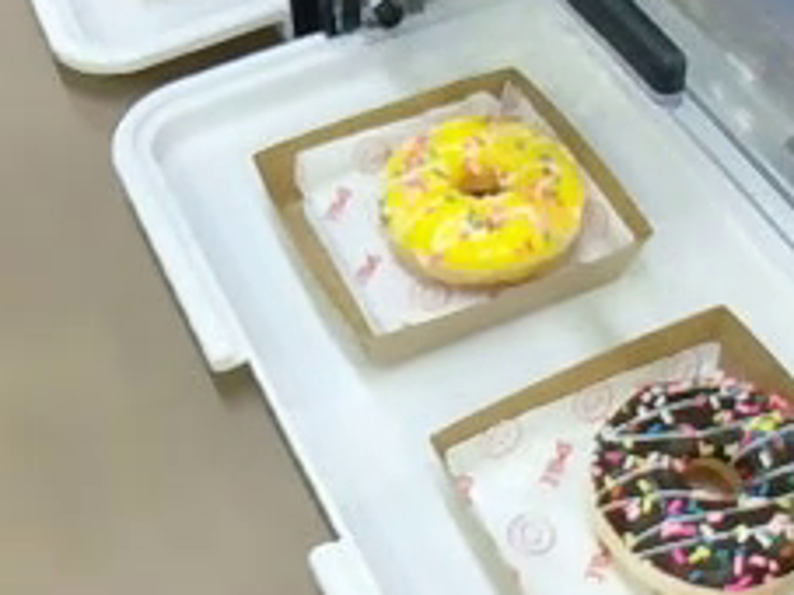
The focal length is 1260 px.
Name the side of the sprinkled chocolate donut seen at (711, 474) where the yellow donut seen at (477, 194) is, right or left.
left
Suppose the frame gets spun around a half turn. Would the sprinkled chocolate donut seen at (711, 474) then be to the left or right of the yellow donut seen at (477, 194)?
left
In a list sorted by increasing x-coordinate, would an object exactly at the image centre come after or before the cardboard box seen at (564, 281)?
before
